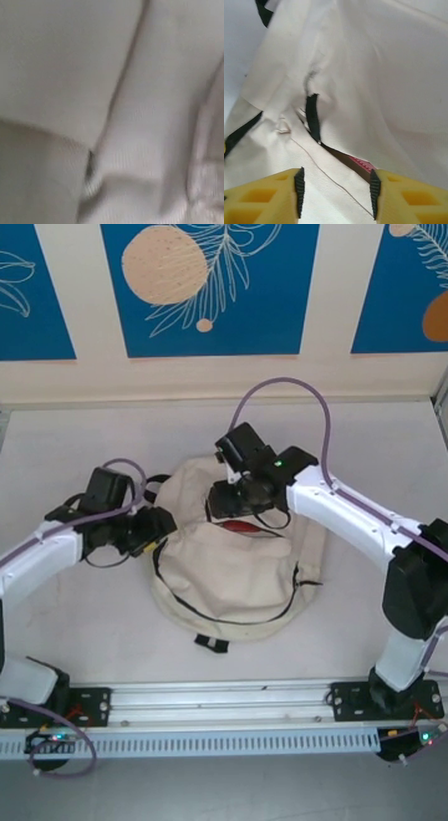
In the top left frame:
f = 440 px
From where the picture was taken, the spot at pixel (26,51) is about 12.1 centimetres away.
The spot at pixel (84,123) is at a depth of 12.5 centimetres.
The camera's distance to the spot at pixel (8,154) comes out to 12.1 centimetres.
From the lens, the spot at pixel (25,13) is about 12.6 centimetres away.
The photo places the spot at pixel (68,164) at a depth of 12.0 centimetres.
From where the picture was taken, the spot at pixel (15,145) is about 12.2 centimetres away.
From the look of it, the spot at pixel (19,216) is 11.7 centimetres from the camera.
